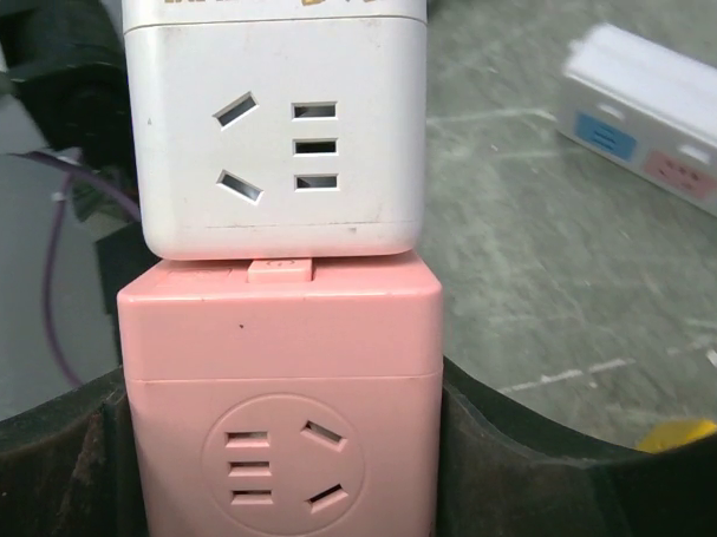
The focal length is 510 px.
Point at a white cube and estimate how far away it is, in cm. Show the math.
Pixel: (280, 130)
Endpoints: (134, 129), (424, 129)
Size in pixels = 424 − 134 = 290 px
True size ≈ 5.4 cm
Distance = focal length × true size ÷ size in pixels = 510 × 5.4 ÷ 290 = 9.5 cm
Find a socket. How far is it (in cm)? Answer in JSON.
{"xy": [688, 142], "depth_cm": 23.1}
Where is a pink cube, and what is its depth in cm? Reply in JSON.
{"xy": [280, 354], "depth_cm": 9.1}
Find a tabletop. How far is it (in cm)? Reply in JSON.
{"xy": [540, 295], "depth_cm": 30.7}
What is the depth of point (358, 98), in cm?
9.2
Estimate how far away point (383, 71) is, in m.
0.091
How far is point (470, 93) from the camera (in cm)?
34.3
